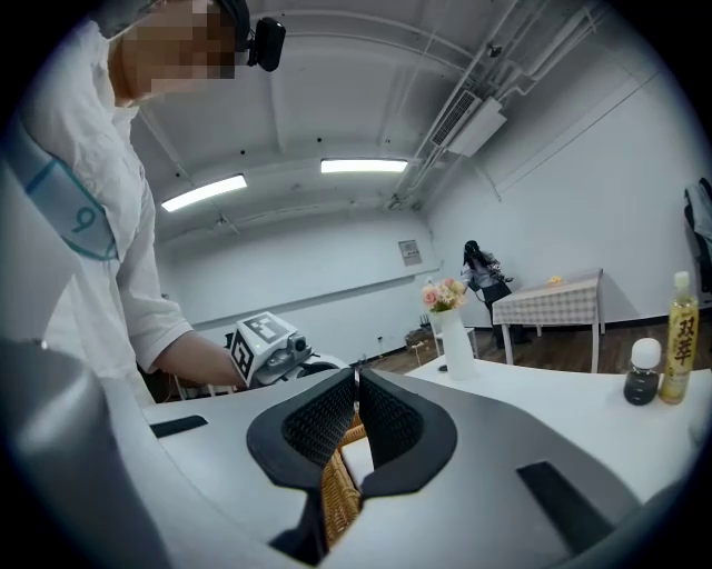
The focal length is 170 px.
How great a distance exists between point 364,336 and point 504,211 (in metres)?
3.023

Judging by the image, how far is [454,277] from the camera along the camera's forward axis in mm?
3121

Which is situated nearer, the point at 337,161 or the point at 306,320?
the point at 337,161

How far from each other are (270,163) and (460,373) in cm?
276.7

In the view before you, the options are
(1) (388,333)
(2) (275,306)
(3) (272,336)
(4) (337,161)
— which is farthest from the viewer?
(1) (388,333)

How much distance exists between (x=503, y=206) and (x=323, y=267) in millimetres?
3048

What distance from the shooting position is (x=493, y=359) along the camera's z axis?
162.9 centimetres

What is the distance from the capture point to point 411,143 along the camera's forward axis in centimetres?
214.5

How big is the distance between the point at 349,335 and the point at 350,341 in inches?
4.84

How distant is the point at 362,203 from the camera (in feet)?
9.996

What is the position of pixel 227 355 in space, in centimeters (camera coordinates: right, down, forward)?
(-21.3, 11.4, 22.6)

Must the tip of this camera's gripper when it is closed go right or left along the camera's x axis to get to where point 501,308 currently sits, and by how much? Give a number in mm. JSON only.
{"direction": "right", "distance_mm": 1472}

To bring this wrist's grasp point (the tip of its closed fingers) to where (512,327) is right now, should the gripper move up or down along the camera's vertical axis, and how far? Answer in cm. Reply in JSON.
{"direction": "down", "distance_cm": 48.7}

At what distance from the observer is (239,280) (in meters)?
2.631

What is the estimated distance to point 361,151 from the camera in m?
2.116

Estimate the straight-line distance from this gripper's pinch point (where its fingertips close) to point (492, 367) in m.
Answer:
0.598

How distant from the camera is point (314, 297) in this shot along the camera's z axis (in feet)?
9.478

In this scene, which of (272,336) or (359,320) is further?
(359,320)

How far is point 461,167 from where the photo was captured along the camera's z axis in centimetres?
226.4

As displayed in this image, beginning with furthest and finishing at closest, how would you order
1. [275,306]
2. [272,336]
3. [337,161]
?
[275,306] → [337,161] → [272,336]

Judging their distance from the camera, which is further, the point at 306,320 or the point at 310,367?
the point at 306,320

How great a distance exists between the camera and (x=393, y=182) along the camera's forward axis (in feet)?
9.623

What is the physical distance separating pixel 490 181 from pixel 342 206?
2515 mm

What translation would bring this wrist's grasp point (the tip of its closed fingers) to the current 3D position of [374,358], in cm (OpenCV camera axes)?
(32.6, 128.7, 283.7)

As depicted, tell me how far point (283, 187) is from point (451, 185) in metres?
2.961

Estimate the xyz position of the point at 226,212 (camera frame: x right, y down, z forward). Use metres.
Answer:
(-2.292, -1.283, 2.383)

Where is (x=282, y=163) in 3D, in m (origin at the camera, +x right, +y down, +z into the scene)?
(-0.997, -1.623, 1.843)
